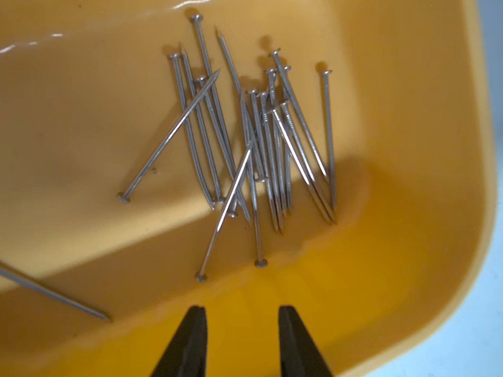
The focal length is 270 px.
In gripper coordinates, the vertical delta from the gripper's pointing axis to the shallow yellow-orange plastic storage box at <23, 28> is 8.5 centimetres up.
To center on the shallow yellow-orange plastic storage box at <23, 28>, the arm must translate left.
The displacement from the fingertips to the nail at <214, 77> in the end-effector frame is 1.6 centimetres to the left, 6.5 centimetres up and 7.3 centimetres forward.
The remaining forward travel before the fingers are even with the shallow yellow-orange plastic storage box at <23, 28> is 6.1 centimetres.
